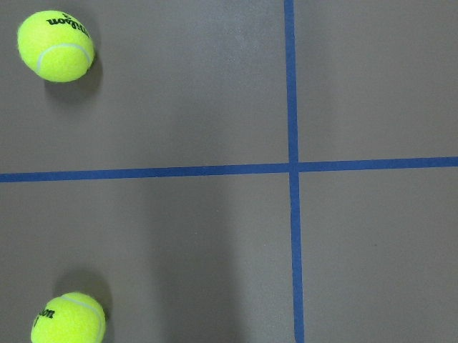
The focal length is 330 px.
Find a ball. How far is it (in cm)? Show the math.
Pixel: (54, 43)
Edges: (32, 69), (79, 22)
Apparent span = √((79 - 32)² + (69 - 22)²) = 66 px
Real span ≈ 6.7 cm
Distance = focal length · real span / apparent span = 330 · 6.7 / 66 = 33.5 cm
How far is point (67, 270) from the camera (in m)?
0.373
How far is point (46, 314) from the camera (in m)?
0.315
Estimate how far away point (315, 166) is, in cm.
35.2
